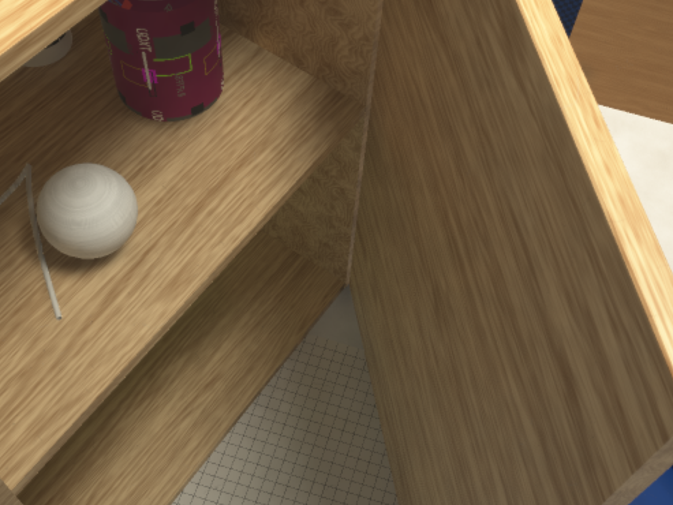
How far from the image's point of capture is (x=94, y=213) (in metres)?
0.517

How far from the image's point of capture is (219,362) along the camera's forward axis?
2.644 ft

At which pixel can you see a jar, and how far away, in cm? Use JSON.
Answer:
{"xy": [167, 36], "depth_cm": 54.4}

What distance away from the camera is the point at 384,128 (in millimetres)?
602

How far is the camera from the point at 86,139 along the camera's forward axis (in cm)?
60.6

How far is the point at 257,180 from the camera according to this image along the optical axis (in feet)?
1.955

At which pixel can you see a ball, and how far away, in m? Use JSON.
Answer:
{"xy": [86, 210], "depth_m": 0.516}

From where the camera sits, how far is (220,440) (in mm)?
773

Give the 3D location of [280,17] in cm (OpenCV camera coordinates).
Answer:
(-3.9, -16.4, 62.0)

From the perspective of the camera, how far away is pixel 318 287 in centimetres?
85.0

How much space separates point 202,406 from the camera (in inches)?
30.88

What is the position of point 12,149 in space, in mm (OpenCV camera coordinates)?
(-210, -68, 599)
